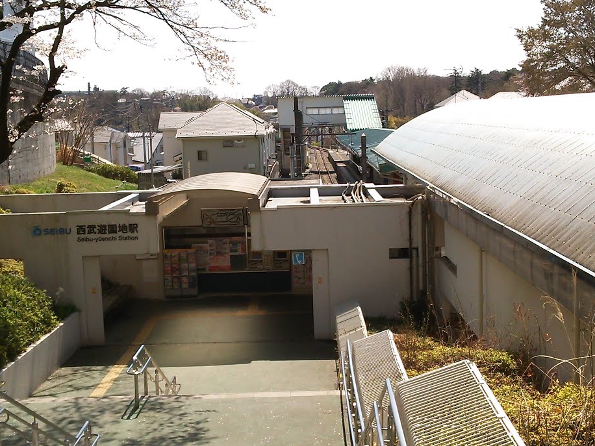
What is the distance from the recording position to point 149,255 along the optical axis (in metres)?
18.5

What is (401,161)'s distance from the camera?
69.8 feet

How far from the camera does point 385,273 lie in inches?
663

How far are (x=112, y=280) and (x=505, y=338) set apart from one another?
46.4 feet

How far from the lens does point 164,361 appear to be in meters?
15.3

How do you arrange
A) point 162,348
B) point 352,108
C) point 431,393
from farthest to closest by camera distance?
1. point 352,108
2. point 162,348
3. point 431,393

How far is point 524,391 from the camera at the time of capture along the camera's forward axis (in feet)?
21.4

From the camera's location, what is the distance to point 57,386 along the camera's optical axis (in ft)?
44.3

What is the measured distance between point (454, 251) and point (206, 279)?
9240mm

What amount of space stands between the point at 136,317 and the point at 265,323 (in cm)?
374

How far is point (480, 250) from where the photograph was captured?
1170 cm

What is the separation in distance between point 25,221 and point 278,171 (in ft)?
94.9

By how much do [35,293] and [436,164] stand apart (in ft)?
31.6

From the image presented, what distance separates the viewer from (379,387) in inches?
313

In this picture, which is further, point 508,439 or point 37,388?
point 37,388

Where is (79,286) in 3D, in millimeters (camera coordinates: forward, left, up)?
(16819, 5304, -1549)

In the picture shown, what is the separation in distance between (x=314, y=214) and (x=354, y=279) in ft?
6.11

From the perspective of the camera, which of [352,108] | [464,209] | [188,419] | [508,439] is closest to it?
[508,439]

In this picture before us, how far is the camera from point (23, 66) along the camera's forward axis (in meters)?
28.5

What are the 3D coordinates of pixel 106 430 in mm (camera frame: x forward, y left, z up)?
(8933, 2474, -2688)

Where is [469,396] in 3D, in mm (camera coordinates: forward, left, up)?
(5447, -1351, -1359)

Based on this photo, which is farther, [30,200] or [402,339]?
[30,200]
